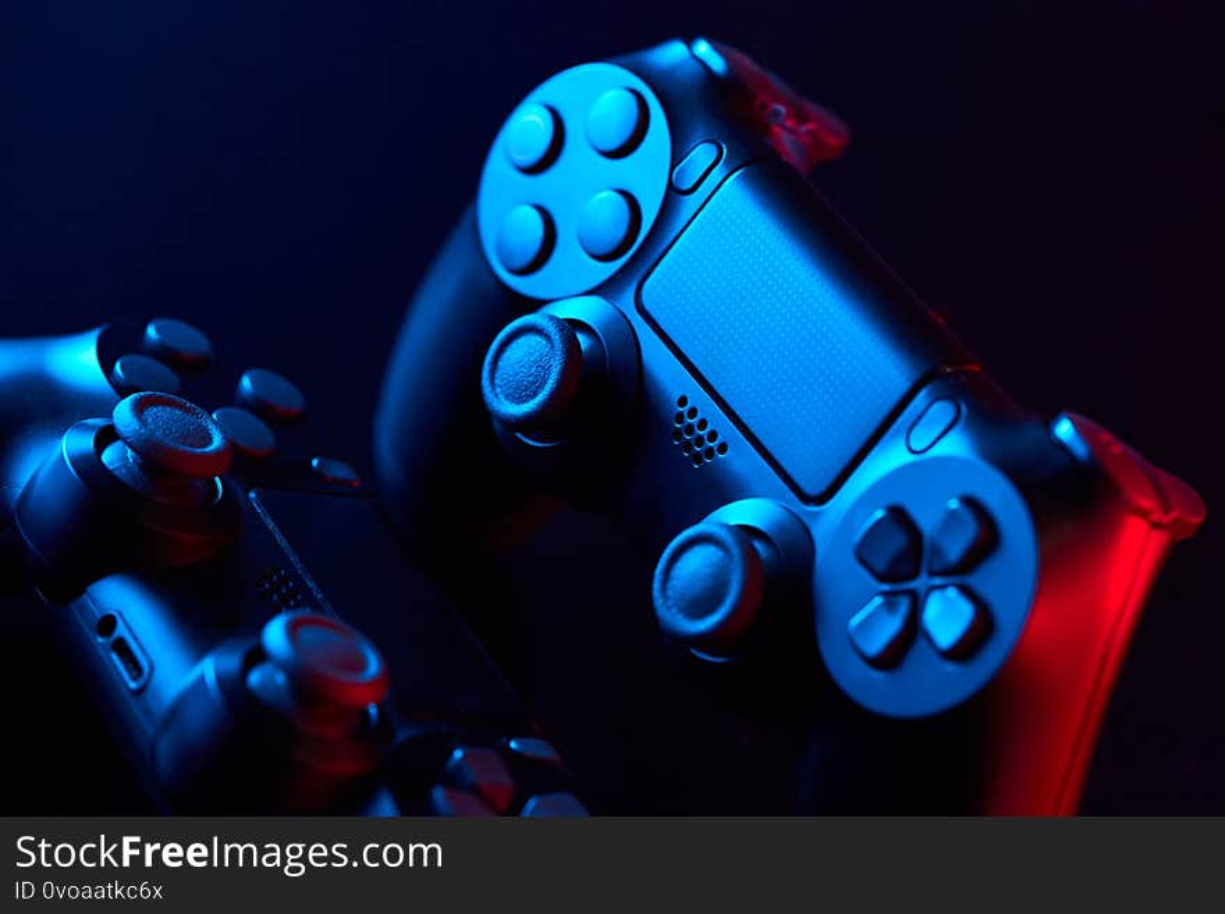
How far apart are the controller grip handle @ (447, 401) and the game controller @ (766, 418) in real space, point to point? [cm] 7.9 cm
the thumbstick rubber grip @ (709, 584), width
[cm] 2.1 cm
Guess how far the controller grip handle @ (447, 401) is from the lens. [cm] 40.1 cm
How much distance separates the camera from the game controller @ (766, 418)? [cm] 34.9 cm
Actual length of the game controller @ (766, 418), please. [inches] 5.5 in
